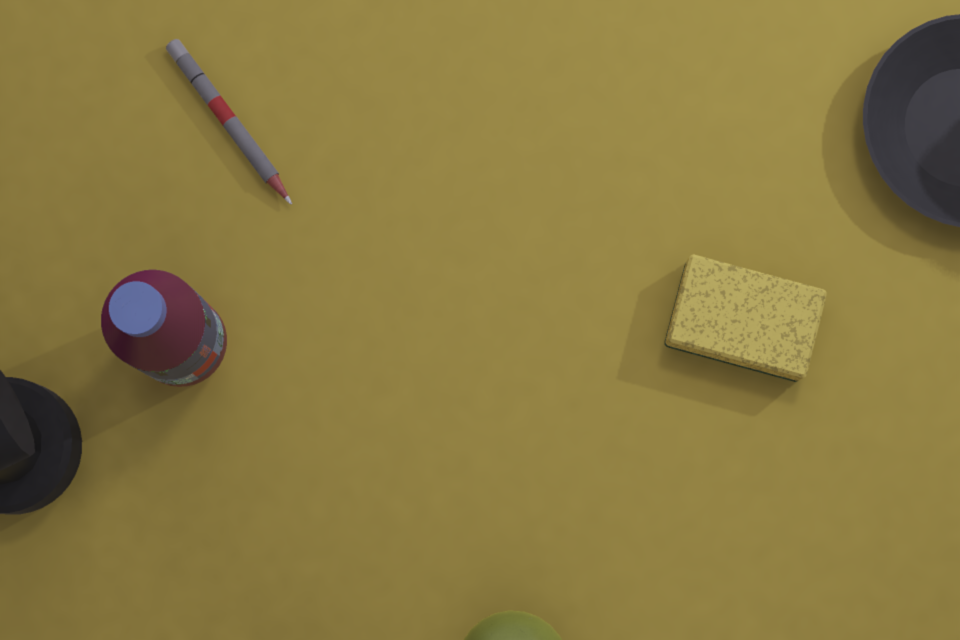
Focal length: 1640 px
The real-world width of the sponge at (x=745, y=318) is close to 6.1 centimeters.
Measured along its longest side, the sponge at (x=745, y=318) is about 9.1 centimeters.
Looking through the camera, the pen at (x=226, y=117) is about 107.8 centimeters away.
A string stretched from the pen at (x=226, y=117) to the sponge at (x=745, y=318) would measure 36.2 centimeters.
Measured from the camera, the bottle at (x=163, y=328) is 94.4 centimeters away.
